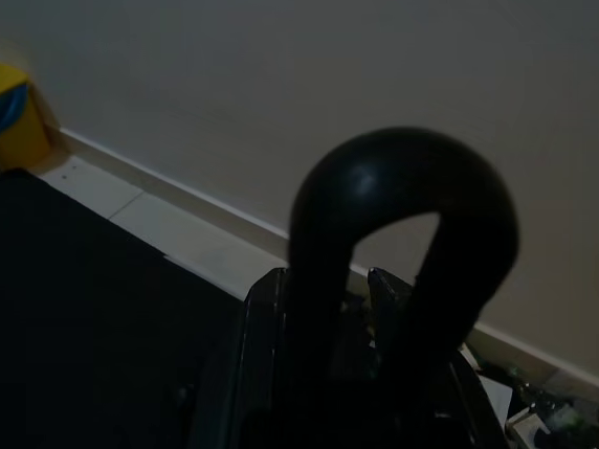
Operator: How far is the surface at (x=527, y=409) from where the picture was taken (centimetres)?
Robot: In this image, the depth of the surface at (x=527, y=409) is roughly 81 centimetres.
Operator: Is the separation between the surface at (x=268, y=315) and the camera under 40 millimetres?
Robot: No.
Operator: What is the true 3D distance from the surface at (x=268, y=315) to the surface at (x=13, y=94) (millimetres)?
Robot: A straight line from the surface at (x=268, y=315) to the surface at (x=13, y=94) would be 1403 millimetres long.
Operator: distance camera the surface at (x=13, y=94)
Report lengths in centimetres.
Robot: Seen from the camera, the surface at (x=13, y=94) lies at a depth of 117 centimetres.
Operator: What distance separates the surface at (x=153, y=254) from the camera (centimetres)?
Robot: The camera is separated from the surface at (x=153, y=254) by 108 centimetres.
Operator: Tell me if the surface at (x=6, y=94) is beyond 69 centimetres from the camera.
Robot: Yes.
